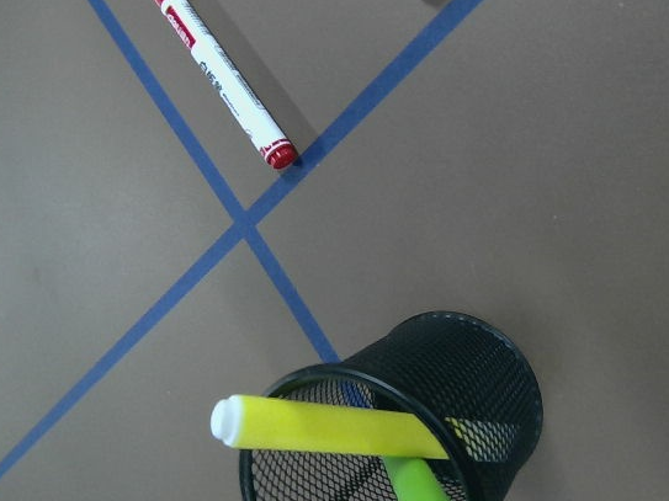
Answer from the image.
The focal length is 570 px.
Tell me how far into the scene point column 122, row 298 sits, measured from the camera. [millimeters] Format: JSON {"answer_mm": 374}
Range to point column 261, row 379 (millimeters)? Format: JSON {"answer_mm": 321}
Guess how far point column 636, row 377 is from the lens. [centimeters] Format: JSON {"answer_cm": 22.2}
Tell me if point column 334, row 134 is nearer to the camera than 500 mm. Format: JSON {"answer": true}
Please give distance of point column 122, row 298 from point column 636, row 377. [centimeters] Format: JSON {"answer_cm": 29.9}
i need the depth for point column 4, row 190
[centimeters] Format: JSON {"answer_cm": 42.7}
